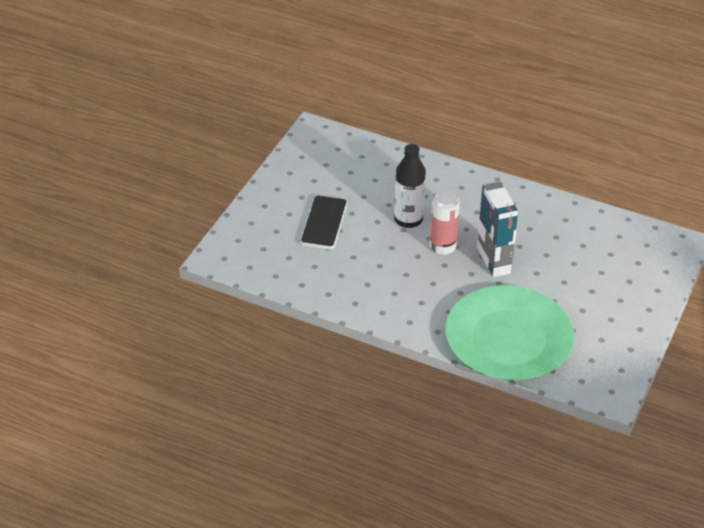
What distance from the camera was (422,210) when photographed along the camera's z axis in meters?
3.018

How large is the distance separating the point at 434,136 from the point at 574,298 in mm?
1395

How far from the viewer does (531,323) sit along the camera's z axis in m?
2.834

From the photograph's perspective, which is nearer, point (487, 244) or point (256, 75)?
point (487, 244)

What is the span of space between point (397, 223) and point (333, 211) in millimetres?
134

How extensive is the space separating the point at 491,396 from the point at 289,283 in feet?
2.638

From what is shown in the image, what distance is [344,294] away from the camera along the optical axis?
2891 millimetres

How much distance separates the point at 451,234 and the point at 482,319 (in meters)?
0.194

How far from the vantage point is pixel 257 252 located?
2974 mm

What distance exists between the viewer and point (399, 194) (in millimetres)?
2974

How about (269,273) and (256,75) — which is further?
(256,75)

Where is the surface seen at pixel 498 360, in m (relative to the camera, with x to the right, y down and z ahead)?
(0.272, 0.179, 2.766)

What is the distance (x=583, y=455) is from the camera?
3393 millimetres

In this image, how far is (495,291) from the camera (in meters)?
2.875

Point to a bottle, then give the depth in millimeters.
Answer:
(409,188), 2953 millimeters

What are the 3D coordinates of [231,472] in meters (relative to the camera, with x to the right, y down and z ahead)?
(-0.270, 0.468, 3.351)

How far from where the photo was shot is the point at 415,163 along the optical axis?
2.927 metres

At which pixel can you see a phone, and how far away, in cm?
[324, 222], 302.6 cm

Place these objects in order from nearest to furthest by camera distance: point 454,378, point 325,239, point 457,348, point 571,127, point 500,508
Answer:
point 457,348
point 325,239
point 500,508
point 454,378
point 571,127
